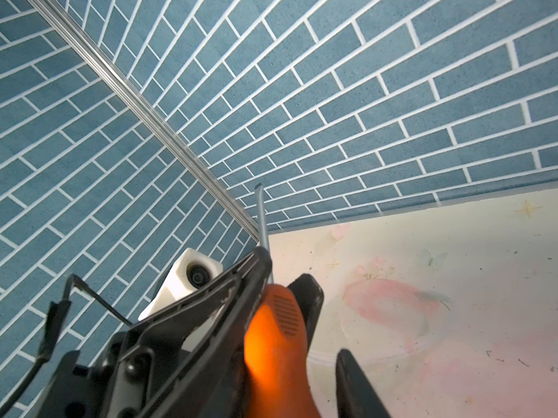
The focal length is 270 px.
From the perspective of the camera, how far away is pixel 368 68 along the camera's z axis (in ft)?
1.38

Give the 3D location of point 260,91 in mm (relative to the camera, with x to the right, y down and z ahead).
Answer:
(-35, -220, 544)

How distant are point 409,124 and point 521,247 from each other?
0.23 meters

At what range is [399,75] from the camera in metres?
0.41

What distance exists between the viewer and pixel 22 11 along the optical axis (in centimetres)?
61.1

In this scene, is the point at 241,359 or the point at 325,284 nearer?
the point at 241,359

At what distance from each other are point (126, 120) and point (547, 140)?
2.833 feet

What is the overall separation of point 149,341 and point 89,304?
2.025 feet

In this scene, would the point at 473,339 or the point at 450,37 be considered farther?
the point at 450,37

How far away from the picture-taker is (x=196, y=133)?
72.7 cm

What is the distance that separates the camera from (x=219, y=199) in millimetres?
856

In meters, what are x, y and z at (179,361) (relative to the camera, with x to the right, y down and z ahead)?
(-0.045, 0.064, 0.123)

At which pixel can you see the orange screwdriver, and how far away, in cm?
[277,332], 8.9 cm

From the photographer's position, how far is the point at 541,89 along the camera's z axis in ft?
1.11

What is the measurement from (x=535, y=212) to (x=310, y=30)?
41.9 centimetres

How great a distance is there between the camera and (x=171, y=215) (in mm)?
755

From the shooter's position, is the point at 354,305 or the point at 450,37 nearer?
the point at 450,37

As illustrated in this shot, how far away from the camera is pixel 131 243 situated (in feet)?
2.22
